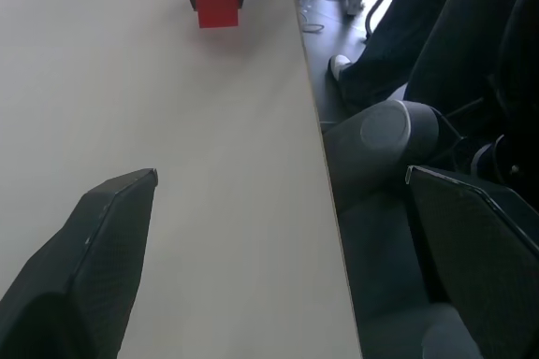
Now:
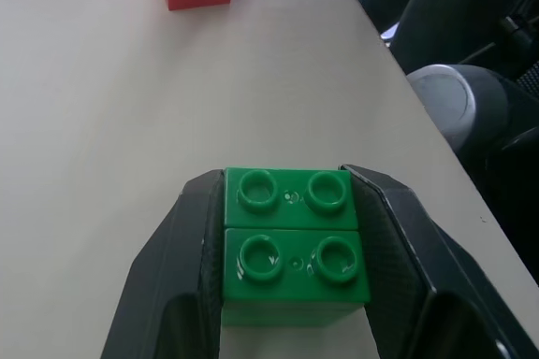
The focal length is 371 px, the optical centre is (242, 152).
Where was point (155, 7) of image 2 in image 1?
[200, 32]
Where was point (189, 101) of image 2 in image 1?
[205, 84]
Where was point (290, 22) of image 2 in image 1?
[276, 50]
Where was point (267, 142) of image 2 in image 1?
[240, 110]
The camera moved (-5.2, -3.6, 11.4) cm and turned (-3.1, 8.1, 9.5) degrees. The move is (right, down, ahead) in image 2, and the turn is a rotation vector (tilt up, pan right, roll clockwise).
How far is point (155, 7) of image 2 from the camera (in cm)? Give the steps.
Same point in image 1: (200, 32)
Lens distortion: small
Without the rotation = (200, 32) rotated by (3.1, -8.1, -9.5) degrees = (122, 19)
Shift in x = 122 − 155 = -33 px
Pixels from centre = 122 − 242 = -120 px
Depth = (focal length × move right − pixels from centre × move ahead) / shift = (371 × (-5.2) − (-120) × 11.4) / (-33) = (-1929.2 − (-1368)) / (-33) = -561.2 / (-33) = 17.0 cm
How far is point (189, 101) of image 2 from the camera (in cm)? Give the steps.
Same point in image 1: (205, 84)
Lens distortion: small
Without the rotation = (205, 84) rotated by (3.1, -8.1, -9.5) degrees = (137, 73)
Shift in x = 137 − 189 = -52 px
Pixels from centre = 137 − 242 = -105 px
Depth = (focal length × move right − pixels from centre × move ahead) / shift = (371 × (-5.2) − (-105) × 11.4) / (-52) = (-1929.2 − (-1197)) / (-52) = -732.2 / (-52) = 14.1 cm
